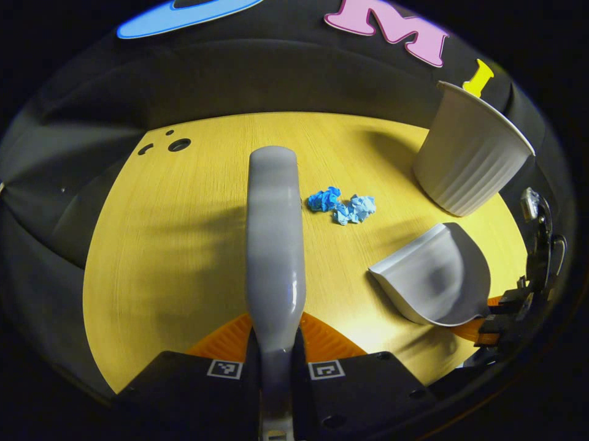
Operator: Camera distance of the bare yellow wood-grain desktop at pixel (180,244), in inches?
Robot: 8.9in
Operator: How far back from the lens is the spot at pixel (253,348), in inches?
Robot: 3.4in
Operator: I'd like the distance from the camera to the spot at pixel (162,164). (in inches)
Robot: 12.3in
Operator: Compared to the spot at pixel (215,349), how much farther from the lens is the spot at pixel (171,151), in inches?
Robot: 10.2in
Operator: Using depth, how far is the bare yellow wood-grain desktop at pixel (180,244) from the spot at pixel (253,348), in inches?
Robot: 7.7in
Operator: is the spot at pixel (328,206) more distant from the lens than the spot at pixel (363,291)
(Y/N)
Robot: Y
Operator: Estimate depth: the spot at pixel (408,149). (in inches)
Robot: 16.9in
